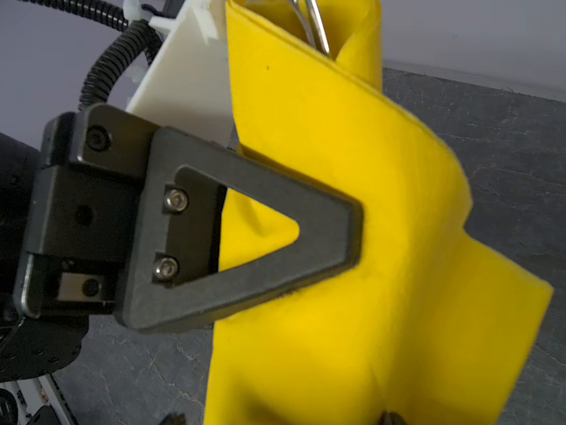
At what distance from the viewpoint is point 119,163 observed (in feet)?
0.380

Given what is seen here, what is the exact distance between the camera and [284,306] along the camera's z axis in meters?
0.098

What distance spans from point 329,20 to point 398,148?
4.6 centimetres

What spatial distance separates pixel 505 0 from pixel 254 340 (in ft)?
1.874

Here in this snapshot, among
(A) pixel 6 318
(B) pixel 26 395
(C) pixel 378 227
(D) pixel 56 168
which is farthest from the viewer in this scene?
(B) pixel 26 395

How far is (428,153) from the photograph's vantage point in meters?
0.085

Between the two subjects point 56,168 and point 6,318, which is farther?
point 6,318

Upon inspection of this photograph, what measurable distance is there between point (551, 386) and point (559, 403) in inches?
0.53

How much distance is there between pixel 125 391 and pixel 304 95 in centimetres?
50.8

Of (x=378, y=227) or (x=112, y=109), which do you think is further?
(x=112, y=109)

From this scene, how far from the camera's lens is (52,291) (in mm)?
111

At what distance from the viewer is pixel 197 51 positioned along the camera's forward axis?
0.132m

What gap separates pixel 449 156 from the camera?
86mm

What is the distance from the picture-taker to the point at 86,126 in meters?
0.109

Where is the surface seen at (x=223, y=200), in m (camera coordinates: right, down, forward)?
(-0.020, -0.004, 0.121)

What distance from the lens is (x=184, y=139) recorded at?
11.2 centimetres

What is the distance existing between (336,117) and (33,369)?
0.679 feet

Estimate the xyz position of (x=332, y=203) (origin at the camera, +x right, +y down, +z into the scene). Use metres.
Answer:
(0.012, -0.002, 0.090)

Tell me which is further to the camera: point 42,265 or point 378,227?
point 42,265

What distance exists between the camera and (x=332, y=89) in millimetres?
92

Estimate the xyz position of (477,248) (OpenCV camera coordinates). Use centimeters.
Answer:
(5.5, 1.0, 10.3)

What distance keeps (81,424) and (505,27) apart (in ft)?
2.505

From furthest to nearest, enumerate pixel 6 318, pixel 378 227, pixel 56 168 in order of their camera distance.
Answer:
pixel 6 318 → pixel 56 168 → pixel 378 227
